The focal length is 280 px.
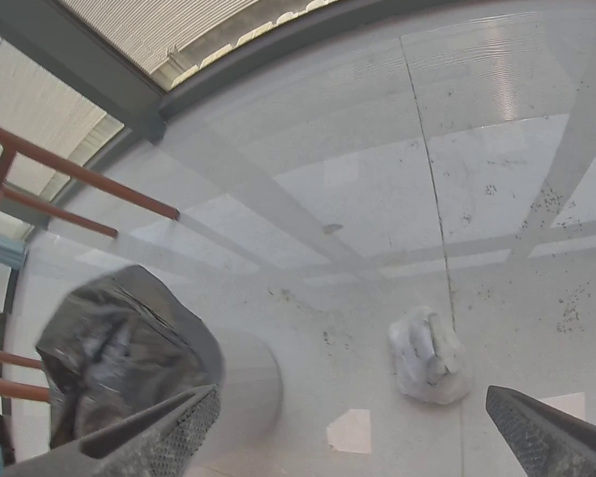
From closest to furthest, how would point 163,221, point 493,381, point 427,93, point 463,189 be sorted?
1. point 493,381
2. point 463,189
3. point 427,93
4. point 163,221

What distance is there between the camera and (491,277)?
0.938ft

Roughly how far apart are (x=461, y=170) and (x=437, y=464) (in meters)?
0.39

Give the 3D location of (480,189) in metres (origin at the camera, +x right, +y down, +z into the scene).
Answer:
(0.245, -0.070, 0.329)

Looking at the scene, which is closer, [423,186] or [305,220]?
[423,186]

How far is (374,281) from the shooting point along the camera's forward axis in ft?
1.20

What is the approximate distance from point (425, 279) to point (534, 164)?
23.0cm

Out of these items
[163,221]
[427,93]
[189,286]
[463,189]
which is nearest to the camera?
[463,189]

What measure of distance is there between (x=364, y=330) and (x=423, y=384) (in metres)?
0.12

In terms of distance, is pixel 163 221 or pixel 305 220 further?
pixel 163 221

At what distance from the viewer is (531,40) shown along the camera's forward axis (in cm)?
35.3

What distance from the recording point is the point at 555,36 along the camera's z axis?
32.8 centimetres

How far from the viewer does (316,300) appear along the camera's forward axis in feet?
1.32

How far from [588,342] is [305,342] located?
0.37 meters

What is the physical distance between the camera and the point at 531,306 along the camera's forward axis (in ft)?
0.81

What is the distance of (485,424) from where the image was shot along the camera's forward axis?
0.23m

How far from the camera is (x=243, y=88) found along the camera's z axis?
2.447 ft

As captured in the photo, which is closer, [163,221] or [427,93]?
[427,93]

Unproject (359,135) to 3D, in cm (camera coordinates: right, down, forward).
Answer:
(10.4, -18.3, 47.2)

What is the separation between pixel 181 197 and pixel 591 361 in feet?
2.74

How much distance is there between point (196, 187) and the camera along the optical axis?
67.7 cm

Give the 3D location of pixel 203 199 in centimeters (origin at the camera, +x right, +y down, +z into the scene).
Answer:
(-21.8, -9.0, 64.3)

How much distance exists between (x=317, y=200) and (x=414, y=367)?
11.89 inches
